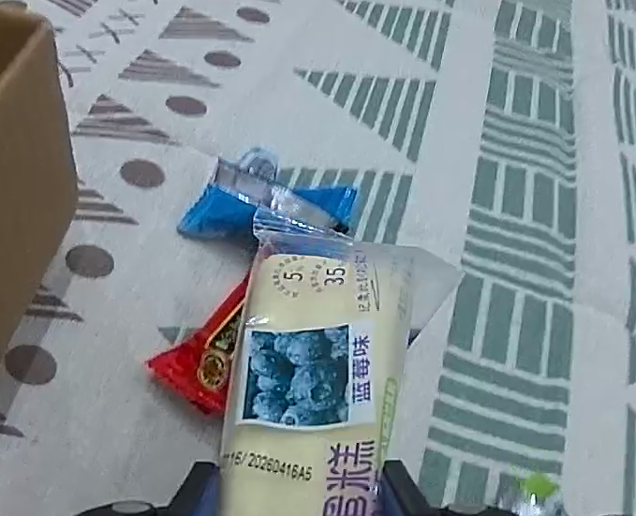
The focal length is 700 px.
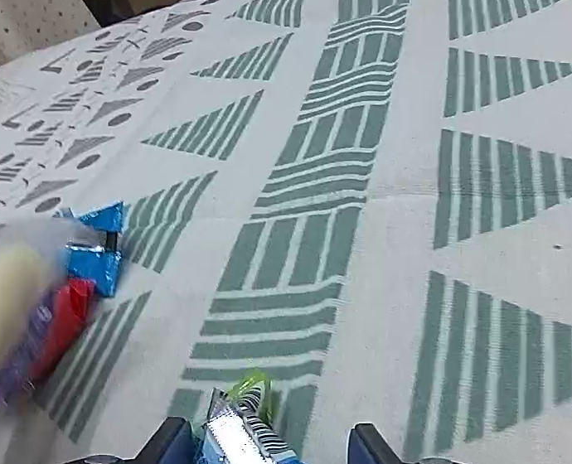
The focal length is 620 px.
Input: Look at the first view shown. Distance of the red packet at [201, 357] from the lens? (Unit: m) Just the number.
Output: 0.214
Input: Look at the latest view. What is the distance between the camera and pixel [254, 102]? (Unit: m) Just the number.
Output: 0.345
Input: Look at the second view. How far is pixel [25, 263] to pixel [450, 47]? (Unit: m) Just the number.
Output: 0.236
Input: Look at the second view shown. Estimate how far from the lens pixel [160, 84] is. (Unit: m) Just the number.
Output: 0.413
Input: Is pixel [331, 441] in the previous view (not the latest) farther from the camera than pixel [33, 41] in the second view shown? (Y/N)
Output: N
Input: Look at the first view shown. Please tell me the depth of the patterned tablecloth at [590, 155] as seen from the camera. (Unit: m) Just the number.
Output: 0.349
